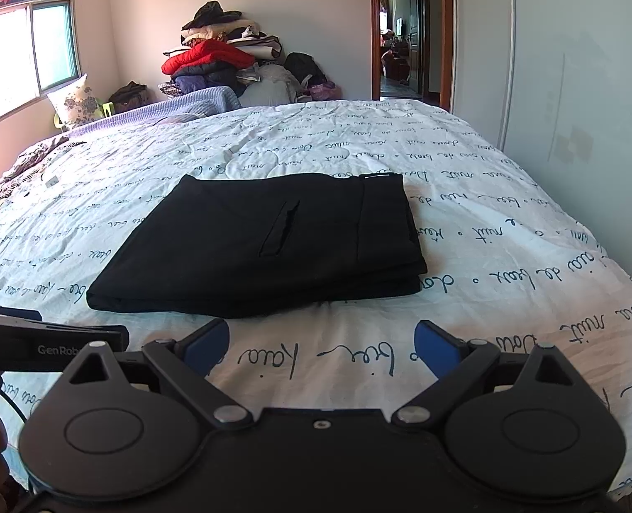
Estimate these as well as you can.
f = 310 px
Q1. Compute the depth of the doorway near (399, 47) in camera coordinates. Give it in millimetres. Use a full sentence.
A1. The z-distance from the camera to the doorway near (399, 47) is 3829 mm.

Q2. How much more distant from the viewpoint is point (496, 48) than point (587, 305)? Give it in millimetres. Use a full sentence.
A2. Taking point (587, 305) as the reference, point (496, 48) is farther away by 611 mm.

Q3. In this image, is point (538, 145) over 1300 mm away from the camera?
A3. no

Q4. Camera-to-point (164, 363) range? Give it in millimetres. Use a full sentence.
A4. Point (164, 363) is at a depth of 73 mm.

Q5. Tell me which of point (261, 238) and point (407, 131) is more distant from the lens. Use a full sentence.
A5. Of point (261, 238) and point (407, 131), the one with the larger depth is point (407, 131).

Q6. what is distance between point (407, 131) and the doorway near (399, 47)
Give it in millimetres. Use a full sentence.
A6. The distance from point (407, 131) to the doorway near (399, 47) is 4594 mm.

Q7. How far is point (405, 247) from where the picture was taken? Give it in millimetres. Use a full sentence.
A7. Looking through the camera, point (405, 247) is about 215 mm away.

